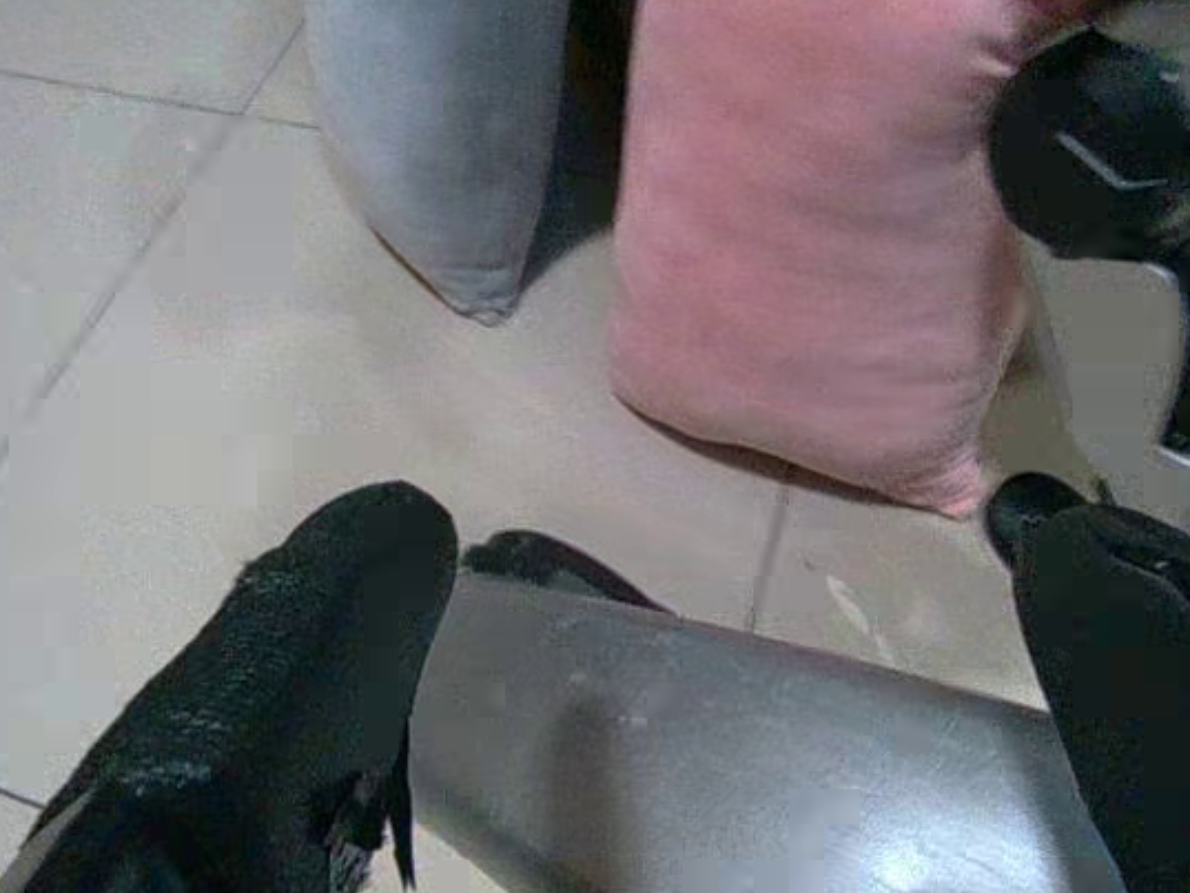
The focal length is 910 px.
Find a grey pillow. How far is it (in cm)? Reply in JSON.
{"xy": [433, 32], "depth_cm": 52.3}
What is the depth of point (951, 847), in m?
0.118
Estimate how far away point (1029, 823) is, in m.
0.115
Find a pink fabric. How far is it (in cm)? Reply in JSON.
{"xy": [816, 313], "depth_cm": 47.7}
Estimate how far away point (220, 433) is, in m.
0.650
